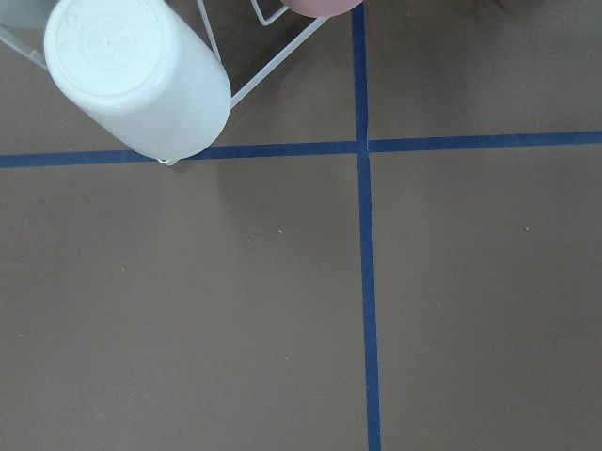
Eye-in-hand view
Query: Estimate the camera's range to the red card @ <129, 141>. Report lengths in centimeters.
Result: Not visible
